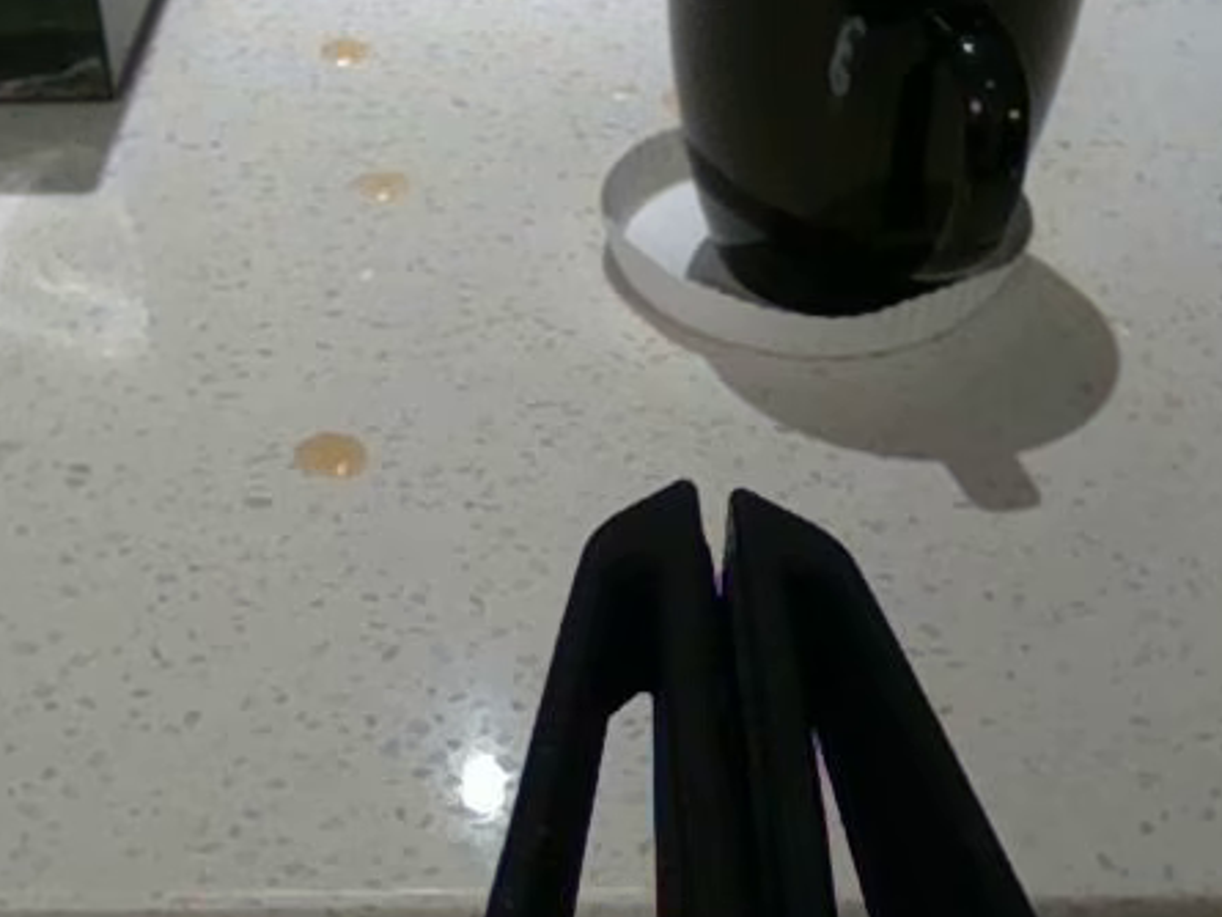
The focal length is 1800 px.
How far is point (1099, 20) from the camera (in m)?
0.535
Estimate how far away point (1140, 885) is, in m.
0.291
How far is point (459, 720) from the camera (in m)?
0.320
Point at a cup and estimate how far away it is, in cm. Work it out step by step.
Pixel: (882, 17)
Endpoints: (671, 42), (1075, 42)
Size in pixels = 1075 − 671 = 404 px
Actual size ≈ 8.4 cm
Distance from the camera = focal length × actual size ÷ size in pixels = 1800 × 8.4 ÷ 404 = 37.4 cm
